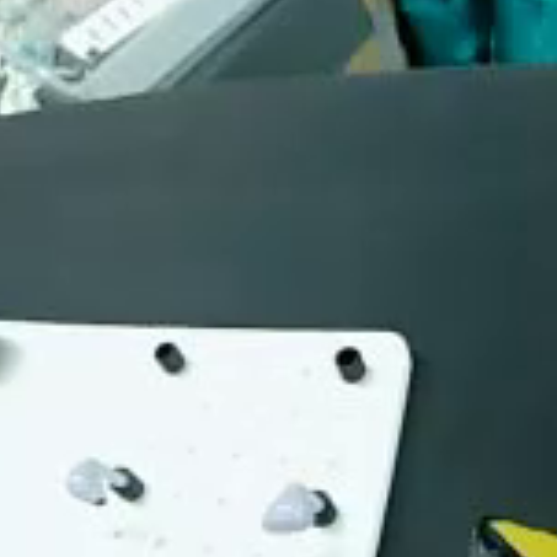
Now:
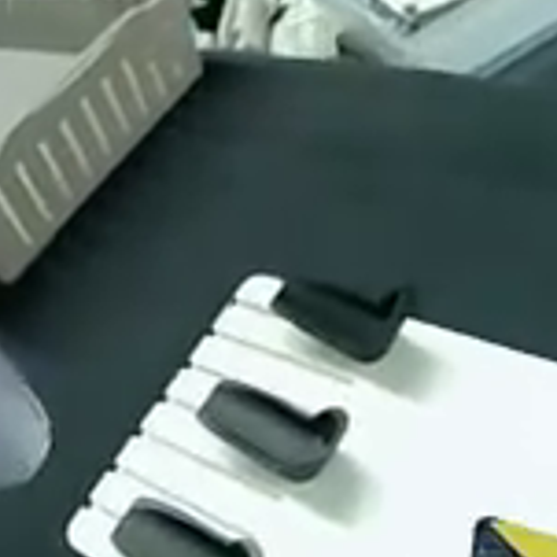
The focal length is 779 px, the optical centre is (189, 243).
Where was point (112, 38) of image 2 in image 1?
out of view
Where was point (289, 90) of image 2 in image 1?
out of view
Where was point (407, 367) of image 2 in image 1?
out of view
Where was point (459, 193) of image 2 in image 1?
[57, 205]
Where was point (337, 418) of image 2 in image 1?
out of view
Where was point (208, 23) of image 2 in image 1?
out of view
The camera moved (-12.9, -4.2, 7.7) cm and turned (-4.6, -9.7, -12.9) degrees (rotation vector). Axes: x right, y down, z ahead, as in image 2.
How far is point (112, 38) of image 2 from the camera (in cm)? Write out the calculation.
Same point in image 1: out of view, so can't triangulate
Depth ≈ 46.4 cm
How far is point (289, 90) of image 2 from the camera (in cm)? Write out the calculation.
Same point in image 1: out of view, so can't triangulate
Depth ≈ 50.3 cm
